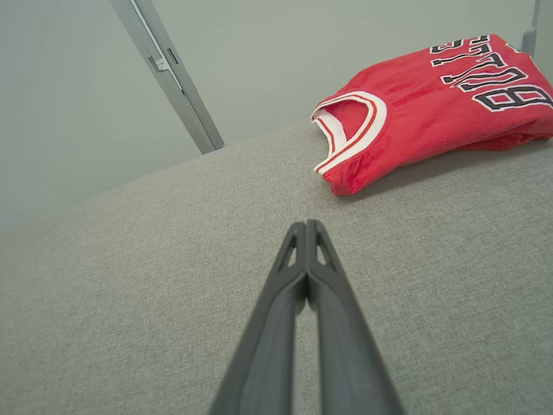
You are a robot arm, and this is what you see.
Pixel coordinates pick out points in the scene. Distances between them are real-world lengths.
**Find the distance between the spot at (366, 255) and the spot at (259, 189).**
0.146 m.

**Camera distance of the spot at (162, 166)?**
0.794 m.

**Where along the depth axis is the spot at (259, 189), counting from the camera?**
0.312 m.

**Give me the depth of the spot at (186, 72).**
0.675 m.

